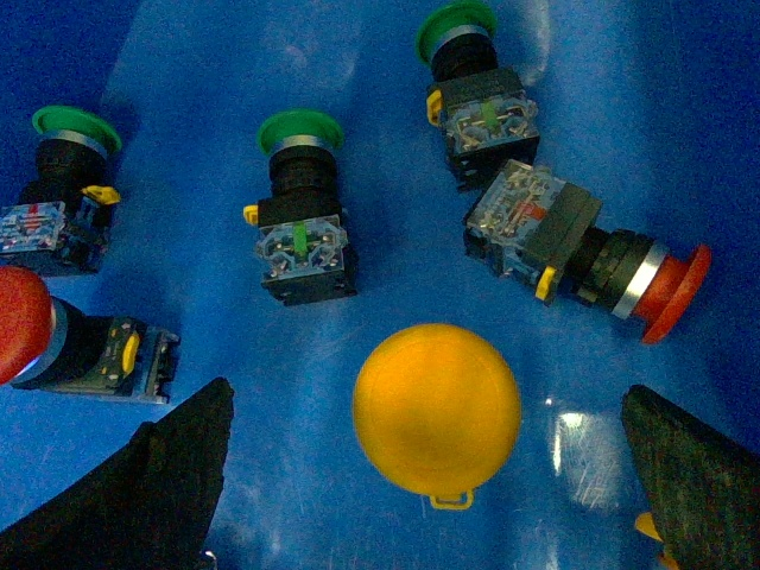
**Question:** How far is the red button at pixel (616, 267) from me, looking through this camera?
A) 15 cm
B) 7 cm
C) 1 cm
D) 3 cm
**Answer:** A

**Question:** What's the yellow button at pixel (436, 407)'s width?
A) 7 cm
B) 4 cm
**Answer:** B

